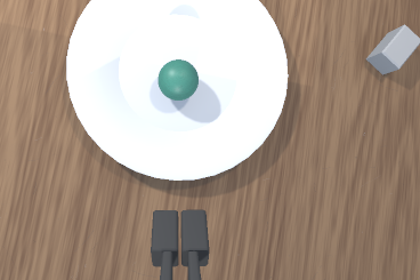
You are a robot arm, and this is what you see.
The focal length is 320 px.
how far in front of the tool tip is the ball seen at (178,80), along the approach 0.121 m
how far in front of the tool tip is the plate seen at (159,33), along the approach 0.176 m
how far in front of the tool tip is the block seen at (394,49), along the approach 0.169 m
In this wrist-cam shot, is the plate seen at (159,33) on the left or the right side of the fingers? left
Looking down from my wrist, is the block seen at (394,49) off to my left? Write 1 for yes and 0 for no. 0
